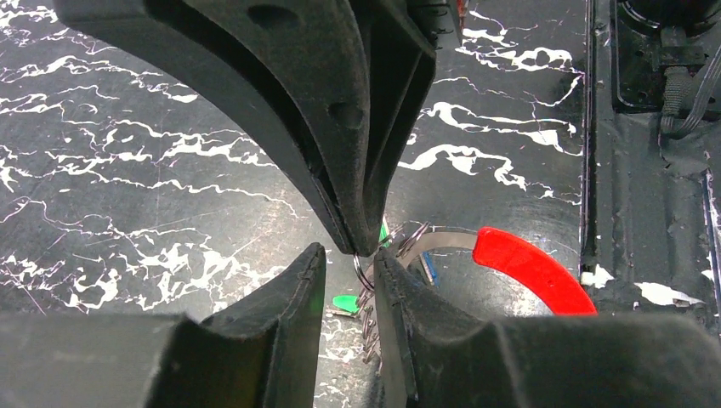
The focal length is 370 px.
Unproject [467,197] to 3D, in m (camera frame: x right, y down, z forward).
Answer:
(0.079, -0.007, 0.255)

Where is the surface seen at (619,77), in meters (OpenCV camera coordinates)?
(0.198, -0.097, 0.270)

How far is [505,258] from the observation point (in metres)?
0.15

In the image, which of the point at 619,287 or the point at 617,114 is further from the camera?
the point at 617,114

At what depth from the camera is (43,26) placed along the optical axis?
441mm

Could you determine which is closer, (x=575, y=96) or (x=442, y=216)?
(x=442, y=216)

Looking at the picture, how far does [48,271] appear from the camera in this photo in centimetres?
28.9

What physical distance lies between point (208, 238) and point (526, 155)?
24.0 centimetres

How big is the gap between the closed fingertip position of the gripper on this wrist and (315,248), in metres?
0.02

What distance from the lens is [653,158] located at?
24.7cm

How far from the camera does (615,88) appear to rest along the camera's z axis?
26.8 cm

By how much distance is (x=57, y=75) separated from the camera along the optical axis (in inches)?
15.60

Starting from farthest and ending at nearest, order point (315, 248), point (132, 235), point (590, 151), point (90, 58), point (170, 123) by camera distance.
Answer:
point (90, 58) > point (170, 123) > point (132, 235) > point (590, 151) > point (315, 248)

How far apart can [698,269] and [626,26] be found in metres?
0.20

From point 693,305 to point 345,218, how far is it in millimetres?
216

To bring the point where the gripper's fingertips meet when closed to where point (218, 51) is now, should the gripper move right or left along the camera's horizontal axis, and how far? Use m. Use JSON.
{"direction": "left", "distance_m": 0.023}

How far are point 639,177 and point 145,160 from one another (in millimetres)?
382

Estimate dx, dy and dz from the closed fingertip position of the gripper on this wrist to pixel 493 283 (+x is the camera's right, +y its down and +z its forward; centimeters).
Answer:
(8.9, 2.9, 7.8)

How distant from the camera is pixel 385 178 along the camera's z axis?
140 millimetres

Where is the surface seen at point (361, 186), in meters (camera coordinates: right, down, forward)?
(0.002, -0.006, 0.113)

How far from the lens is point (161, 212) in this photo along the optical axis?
293mm

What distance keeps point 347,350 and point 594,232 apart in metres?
0.17

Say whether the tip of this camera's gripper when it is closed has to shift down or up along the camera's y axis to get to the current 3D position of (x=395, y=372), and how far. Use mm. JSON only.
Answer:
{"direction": "down", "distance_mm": 17}

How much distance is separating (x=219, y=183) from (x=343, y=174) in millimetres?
218

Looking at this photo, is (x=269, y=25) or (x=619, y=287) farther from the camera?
(x=619, y=287)

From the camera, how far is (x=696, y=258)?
0.22 metres

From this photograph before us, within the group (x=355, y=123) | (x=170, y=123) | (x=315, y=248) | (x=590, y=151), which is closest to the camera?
(x=355, y=123)
